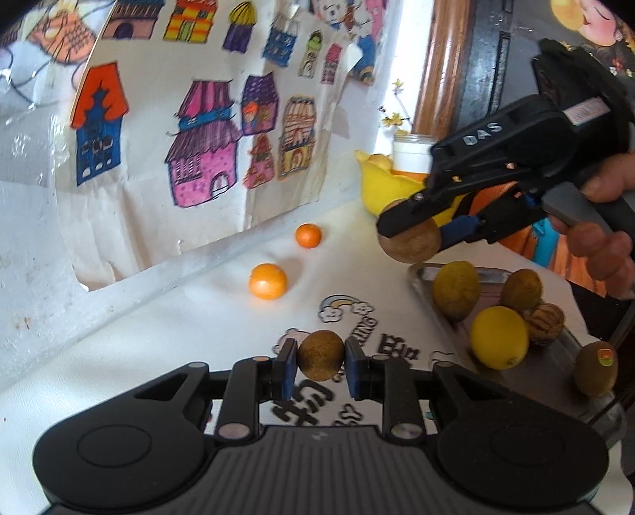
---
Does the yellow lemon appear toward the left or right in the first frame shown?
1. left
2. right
2. right
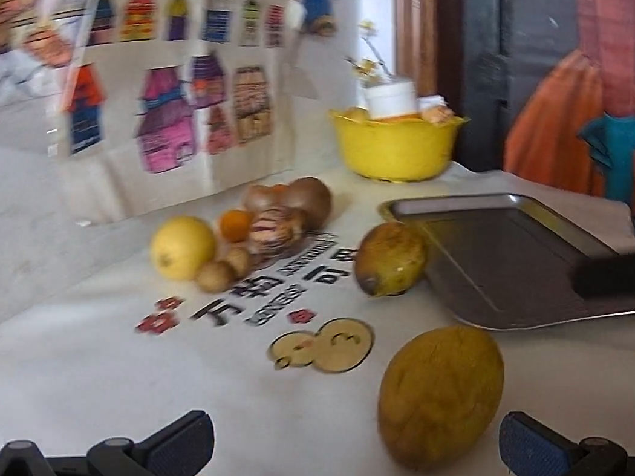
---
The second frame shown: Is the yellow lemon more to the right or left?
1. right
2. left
2. left
